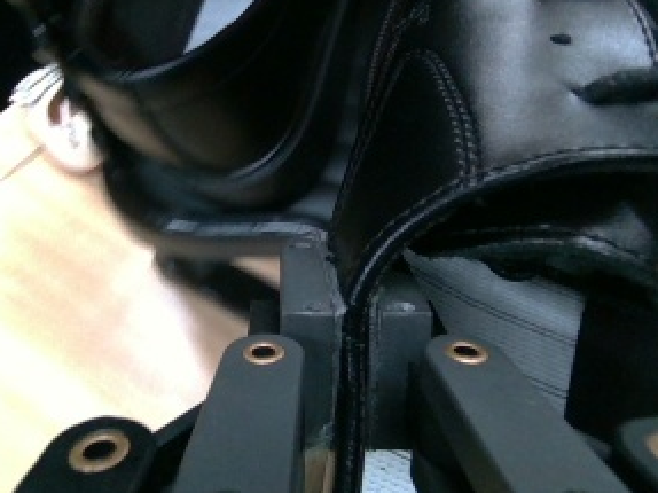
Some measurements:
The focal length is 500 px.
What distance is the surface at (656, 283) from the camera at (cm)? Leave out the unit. 7.9
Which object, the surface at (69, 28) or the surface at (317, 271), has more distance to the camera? surface at (69, 28)
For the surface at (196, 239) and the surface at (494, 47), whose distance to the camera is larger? surface at (196, 239)
